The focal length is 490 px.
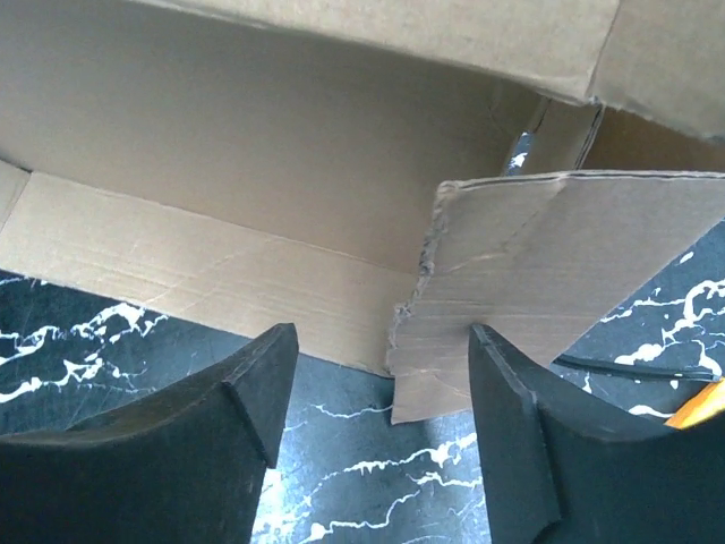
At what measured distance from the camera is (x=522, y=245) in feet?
0.335

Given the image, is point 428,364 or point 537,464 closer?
point 537,464

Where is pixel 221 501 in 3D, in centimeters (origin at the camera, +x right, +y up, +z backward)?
(-2.5, -4.1, -8.8)

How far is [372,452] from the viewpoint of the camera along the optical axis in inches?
9.66

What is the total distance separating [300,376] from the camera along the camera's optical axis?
0.258 metres

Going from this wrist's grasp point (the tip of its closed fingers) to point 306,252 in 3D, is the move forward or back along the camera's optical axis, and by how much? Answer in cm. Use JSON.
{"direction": "forward", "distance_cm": 12.6}

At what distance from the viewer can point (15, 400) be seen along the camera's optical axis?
0.864ft

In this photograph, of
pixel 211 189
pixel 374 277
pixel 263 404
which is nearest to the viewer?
pixel 263 404

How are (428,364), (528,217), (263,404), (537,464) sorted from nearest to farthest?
(537,464) < (528,217) < (263,404) < (428,364)

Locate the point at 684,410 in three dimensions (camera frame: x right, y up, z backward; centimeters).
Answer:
(16.4, -7.1, -23.4)

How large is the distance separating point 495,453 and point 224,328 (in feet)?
0.630

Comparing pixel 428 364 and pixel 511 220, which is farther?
pixel 428 364

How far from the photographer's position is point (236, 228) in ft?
0.923

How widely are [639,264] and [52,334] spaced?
28.1 cm

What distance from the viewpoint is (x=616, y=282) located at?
118mm

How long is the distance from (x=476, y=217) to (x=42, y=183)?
0.289 meters

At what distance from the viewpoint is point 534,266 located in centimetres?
11.1

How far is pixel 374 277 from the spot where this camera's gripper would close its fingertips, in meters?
0.122

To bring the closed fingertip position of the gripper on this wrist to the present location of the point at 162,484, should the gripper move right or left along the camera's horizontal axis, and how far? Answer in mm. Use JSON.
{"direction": "left", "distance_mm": 32}

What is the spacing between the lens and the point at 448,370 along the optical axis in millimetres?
175

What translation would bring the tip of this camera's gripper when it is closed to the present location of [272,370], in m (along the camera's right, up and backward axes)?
(-0.027, -0.005, 0.026)

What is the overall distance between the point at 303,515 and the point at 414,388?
0.099 meters

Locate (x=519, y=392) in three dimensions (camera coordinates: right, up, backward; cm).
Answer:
(2.9, -2.2, -8.6)

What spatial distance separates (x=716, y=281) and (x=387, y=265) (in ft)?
0.609

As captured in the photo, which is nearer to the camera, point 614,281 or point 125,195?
point 614,281

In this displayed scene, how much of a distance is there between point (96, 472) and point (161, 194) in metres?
0.241

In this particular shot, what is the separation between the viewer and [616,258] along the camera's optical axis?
0.352 ft
